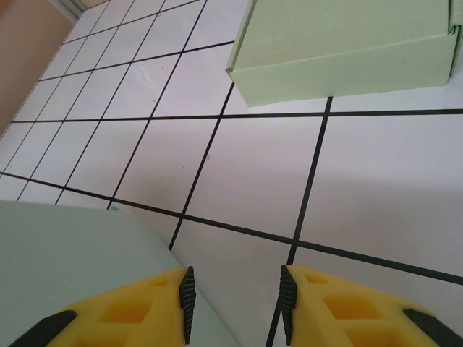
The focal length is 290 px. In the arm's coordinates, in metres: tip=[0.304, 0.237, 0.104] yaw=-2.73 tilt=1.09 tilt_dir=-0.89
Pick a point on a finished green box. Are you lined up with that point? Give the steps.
Finished green box: pixel (299, 48)
Where the gripper would land if it went straight down: (313, 312)
Offset right in the image ≈ 0.030 m (measured parallel to the ground, though from here the point appears left of the landing spot)
Offset up in the image ≈ 0.164 m
Image right, in the arm's axes = (cos(yaw), sin(yaw)) = (cos(-2.73), sin(-2.73)) = (-0.916, -0.400)
Image up, in the arm's axes = (-sin(yaw), cos(yaw)) = (0.400, -0.916)
Move = offset right × image right + offset up × image up = 0.030 × (-0.916, -0.400) + 0.164 × (0.400, -0.916) = (0.038, -0.162) m
Target = tip + move = (0.304, 0.237) + (0.038, -0.162) = (0.342, 0.075) m
Distance to move = √(0.038² + (-0.162)²) = 0.166 m
Lined up (within 0.02 m)? 0.166 ≥ 0.02, so no
